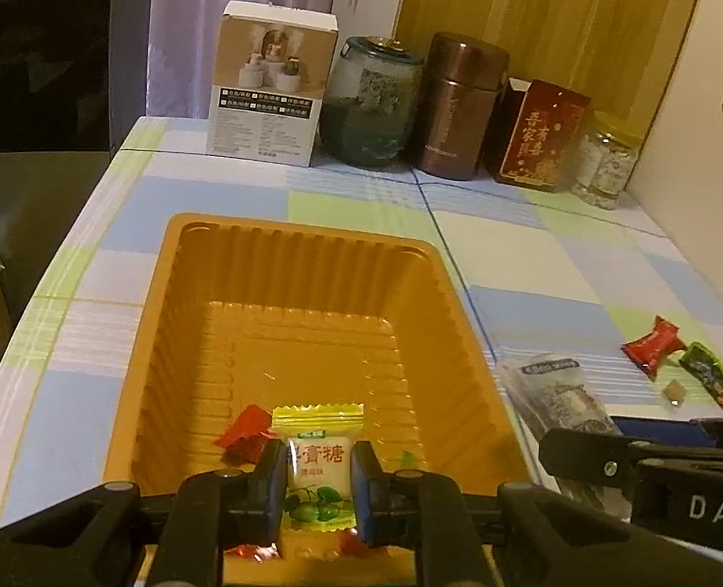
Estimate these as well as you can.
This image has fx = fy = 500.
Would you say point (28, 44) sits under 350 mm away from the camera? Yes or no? No.
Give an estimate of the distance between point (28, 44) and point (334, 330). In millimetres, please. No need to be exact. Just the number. 694
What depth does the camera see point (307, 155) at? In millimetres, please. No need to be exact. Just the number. 611
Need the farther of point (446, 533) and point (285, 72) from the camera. point (285, 72)
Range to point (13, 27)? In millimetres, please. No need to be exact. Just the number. 572
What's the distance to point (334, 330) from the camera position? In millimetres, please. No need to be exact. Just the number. 399
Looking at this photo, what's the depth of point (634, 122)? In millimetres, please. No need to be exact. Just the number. 779
